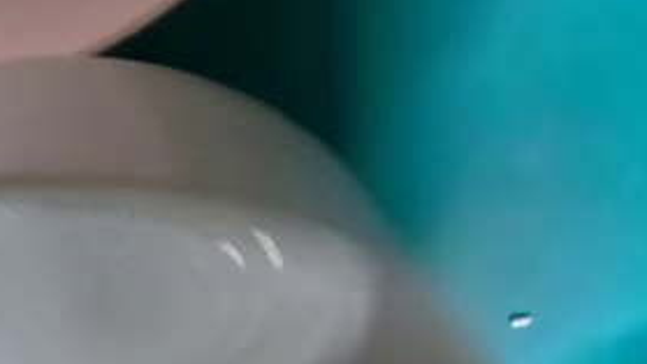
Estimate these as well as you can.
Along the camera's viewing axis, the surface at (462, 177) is 14.4 centimetres out.
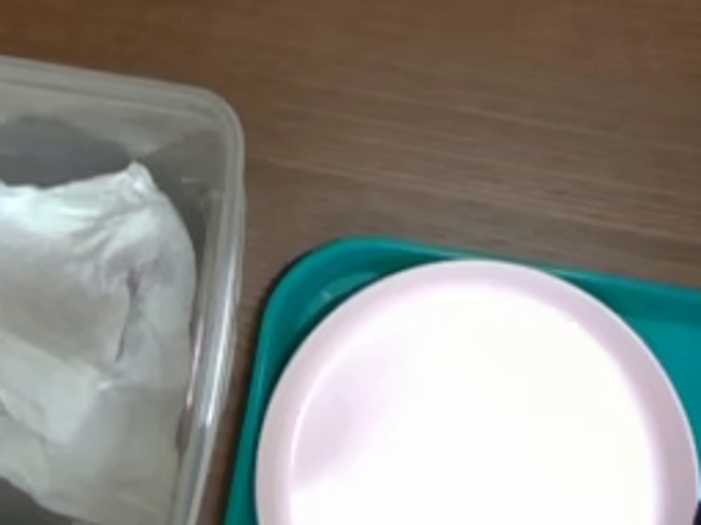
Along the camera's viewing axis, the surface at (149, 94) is 30.8 centimetres out.
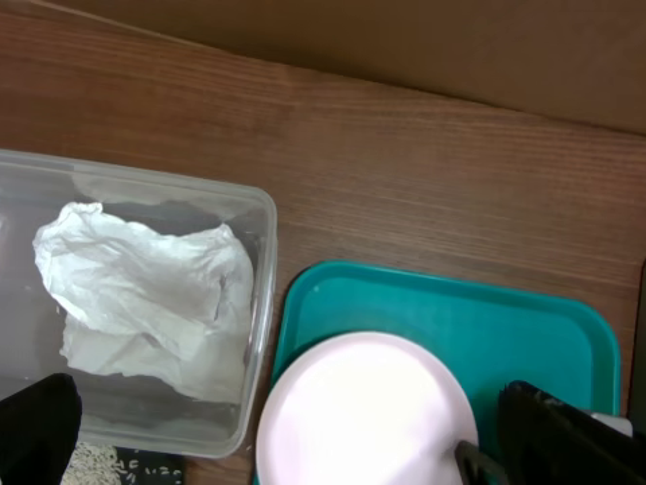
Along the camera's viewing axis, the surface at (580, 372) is 41.7 centimetres out.
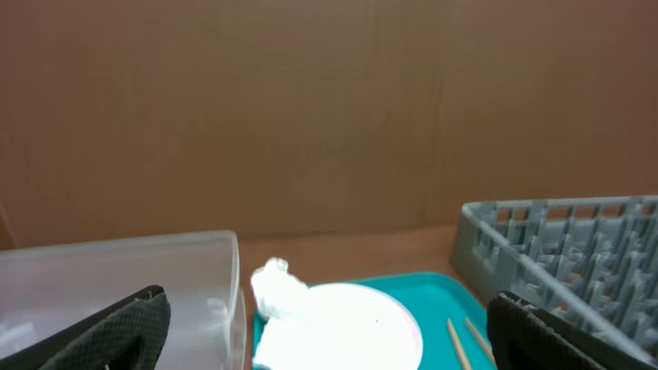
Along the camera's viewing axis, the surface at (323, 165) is 63.5 centimetres out.
